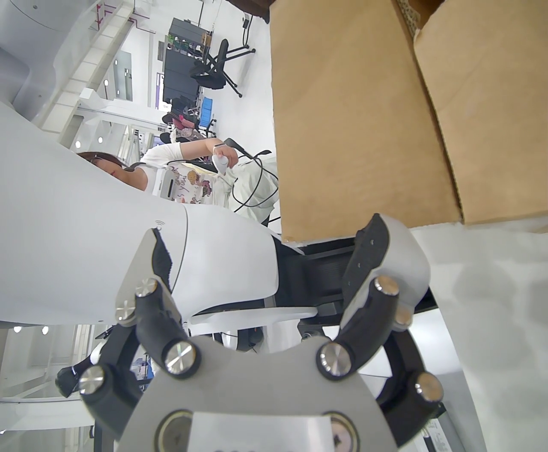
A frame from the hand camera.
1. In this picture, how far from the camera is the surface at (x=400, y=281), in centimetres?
about 7.4 centimetres
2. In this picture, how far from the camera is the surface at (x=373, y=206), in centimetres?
about 13.0 centimetres
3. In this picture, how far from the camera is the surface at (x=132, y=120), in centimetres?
about 472.4 centimetres
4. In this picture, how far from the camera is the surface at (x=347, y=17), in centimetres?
about 16.1 centimetres
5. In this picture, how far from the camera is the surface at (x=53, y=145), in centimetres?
about 24.6 centimetres
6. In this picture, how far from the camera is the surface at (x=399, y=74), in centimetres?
about 12.4 centimetres
